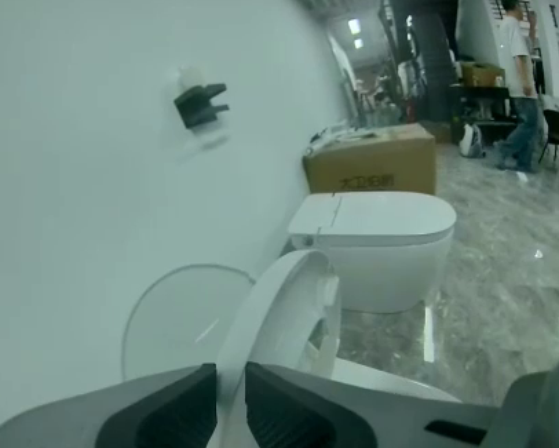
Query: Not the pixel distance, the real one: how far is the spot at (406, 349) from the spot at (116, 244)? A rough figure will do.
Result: ~116 cm
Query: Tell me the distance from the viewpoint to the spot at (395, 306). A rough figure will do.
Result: ~95 cm
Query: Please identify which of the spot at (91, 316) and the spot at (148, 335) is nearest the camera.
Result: the spot at (148, 335)
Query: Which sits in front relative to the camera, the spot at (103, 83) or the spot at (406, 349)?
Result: the spot at (103, 83)
